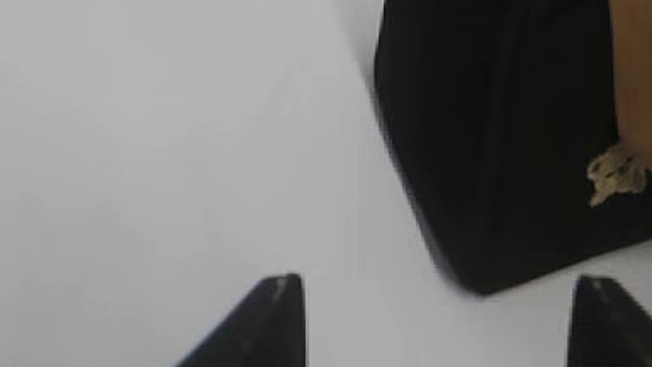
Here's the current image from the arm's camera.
What distance separates the tan handle strap at [646, 99] from the camera in millimeters?
roughly 310 mm
Exercise: find the lateral displacement from the fingertips to the tan handle strap at [646, 99]. In millimeters, please.
right: 78 mm
